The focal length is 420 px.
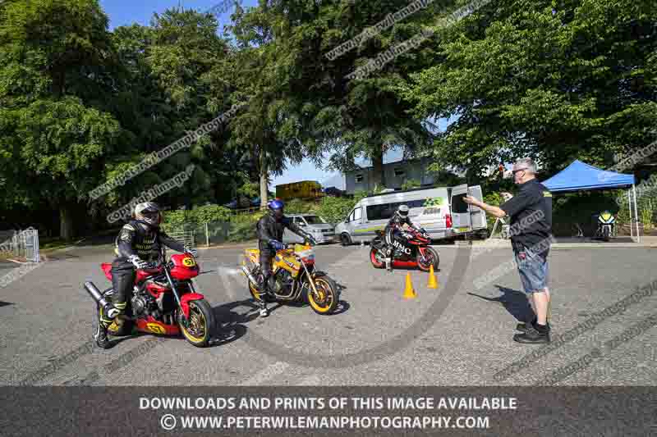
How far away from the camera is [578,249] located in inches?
551

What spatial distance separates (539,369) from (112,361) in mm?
4445

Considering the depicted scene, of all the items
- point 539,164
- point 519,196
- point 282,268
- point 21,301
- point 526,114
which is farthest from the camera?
point 539,164

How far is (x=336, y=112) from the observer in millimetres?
26875

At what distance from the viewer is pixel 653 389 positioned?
11.2 feet

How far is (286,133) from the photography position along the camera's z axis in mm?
28016

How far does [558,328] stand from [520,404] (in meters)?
2.33

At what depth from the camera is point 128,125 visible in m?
29.8

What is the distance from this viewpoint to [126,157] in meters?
26.4

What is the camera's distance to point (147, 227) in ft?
17.1

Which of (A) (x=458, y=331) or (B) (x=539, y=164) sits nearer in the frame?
(A) (x=458, y=331)

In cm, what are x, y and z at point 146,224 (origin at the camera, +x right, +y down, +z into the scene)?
(-227, 7, 521)

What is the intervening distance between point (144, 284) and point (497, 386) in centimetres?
409

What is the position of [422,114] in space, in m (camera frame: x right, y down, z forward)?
(5.26, -5.83, 23.33)

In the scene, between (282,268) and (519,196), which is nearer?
(519,196)

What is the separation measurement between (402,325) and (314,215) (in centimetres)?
1858

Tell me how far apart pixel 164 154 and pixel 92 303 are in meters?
25.1

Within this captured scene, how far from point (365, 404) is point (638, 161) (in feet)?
74.0

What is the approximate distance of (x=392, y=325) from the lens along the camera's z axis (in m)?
5.66

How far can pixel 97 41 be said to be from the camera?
27.1 m

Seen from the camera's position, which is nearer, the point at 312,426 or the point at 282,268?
the point at 312,426

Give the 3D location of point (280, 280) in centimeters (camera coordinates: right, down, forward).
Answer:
(-78, 102, 679)

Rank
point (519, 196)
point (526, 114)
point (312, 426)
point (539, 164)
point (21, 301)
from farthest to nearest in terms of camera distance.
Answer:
1. point (539, 164)
2. point (526, 114)
3. point (21, 301)
4. point (519, 196)
5. point (312, 426)
